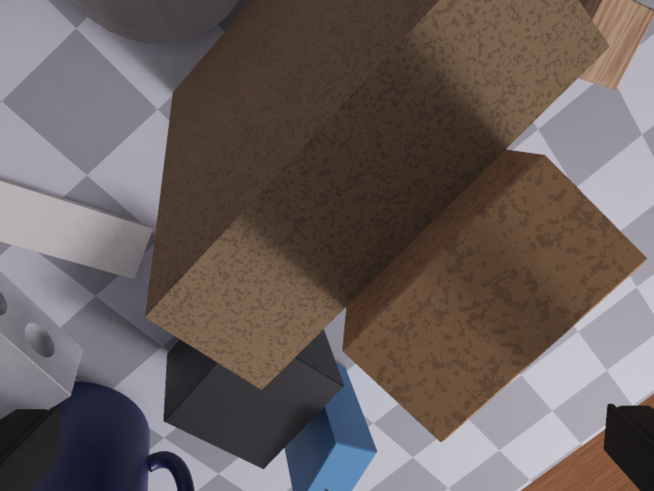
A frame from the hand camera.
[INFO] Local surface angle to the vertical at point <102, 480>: 1 degree
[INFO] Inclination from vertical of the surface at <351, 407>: 0 degrees
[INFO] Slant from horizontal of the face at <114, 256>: 0 degrees
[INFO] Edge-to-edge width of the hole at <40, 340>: 2 cm
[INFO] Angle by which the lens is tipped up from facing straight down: 28 degrees
